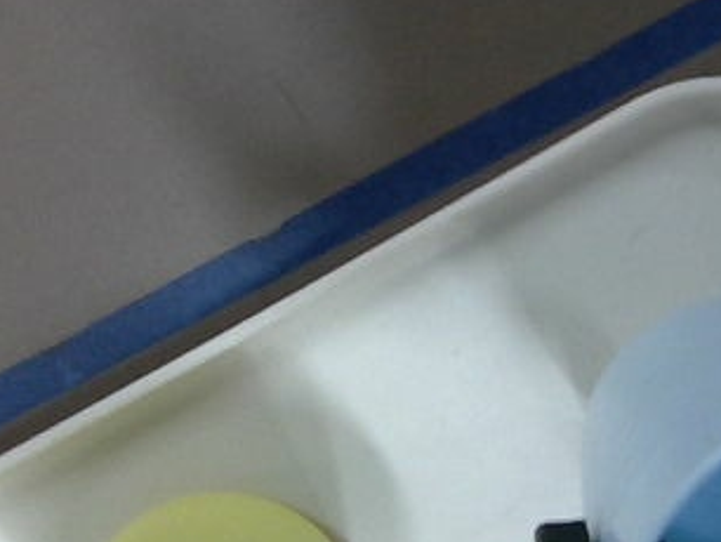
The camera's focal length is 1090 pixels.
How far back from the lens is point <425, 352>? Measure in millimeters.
230 millimeters.

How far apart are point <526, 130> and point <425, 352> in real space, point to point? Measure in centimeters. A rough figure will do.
5 centimeters.

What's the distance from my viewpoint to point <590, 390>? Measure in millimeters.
231 millimeters.

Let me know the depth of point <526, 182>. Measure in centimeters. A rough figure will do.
22 centimeters.

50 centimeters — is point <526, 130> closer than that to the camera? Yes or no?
Yes.

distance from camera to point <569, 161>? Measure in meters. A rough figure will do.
0.21 meters.

